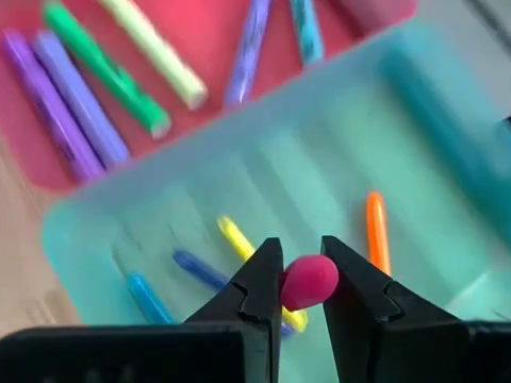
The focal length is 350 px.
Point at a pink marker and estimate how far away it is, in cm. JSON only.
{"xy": [310, 278], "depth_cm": 8.0}
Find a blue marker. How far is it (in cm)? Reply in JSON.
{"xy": [153, 310], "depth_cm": 21.0}
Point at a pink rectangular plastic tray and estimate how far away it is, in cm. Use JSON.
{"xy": [198, 25], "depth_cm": 26.6}
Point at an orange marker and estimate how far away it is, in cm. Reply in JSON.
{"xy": [376, 212], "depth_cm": 24.0}
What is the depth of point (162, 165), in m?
0.233
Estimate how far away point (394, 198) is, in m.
0.256
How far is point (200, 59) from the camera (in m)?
0.259
